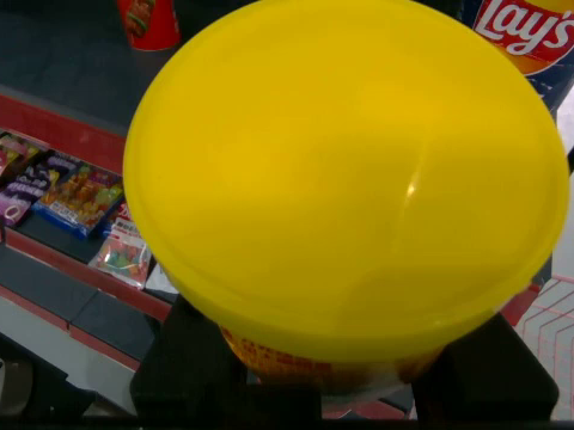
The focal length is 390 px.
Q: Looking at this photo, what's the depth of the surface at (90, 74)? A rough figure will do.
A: 0.45 metres
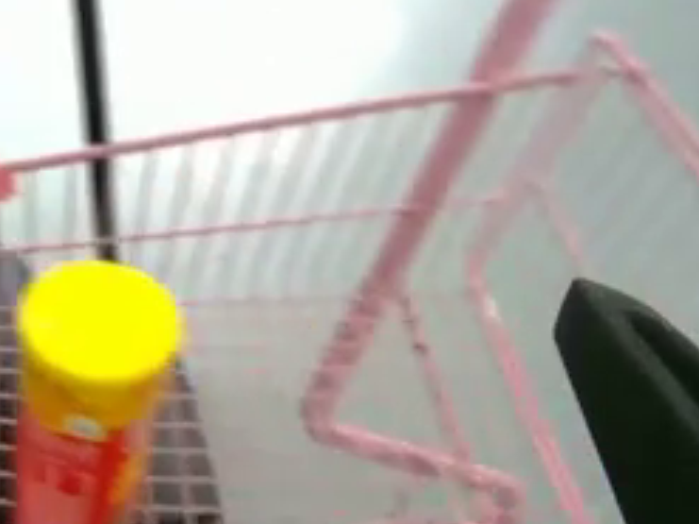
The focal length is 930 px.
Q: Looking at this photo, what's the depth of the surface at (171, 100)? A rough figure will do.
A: 1.99 metres
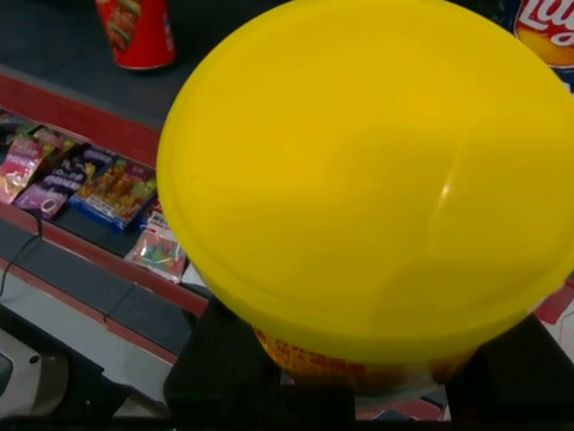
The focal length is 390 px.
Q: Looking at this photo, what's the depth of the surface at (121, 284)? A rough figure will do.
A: 1.23 metres
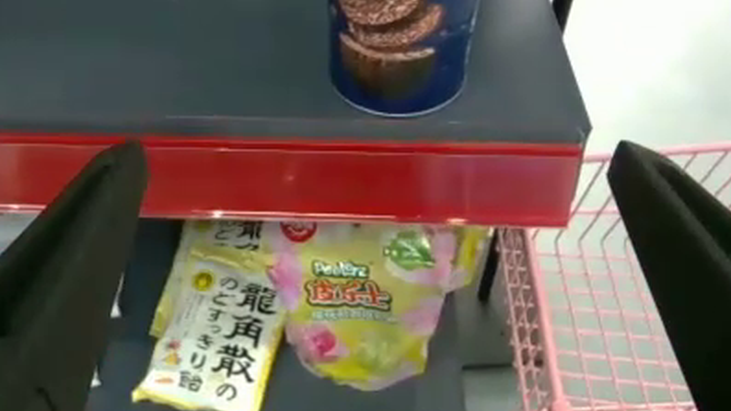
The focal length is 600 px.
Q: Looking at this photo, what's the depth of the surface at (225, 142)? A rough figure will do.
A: 0.27 metres
